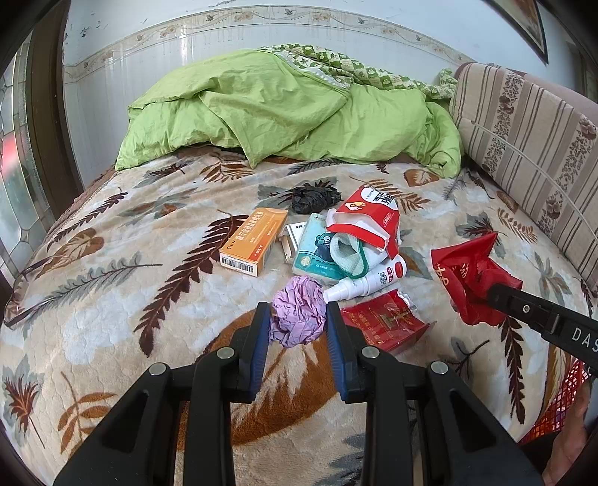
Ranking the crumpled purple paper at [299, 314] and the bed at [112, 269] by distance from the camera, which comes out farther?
the bed
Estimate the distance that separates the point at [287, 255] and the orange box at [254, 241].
4.3 cm
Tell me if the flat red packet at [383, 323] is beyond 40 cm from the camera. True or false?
false
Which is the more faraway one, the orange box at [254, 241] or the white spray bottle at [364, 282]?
the orange box
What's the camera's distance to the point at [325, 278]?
23.1 cm
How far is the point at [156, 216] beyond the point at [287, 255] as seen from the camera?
5.9 cm
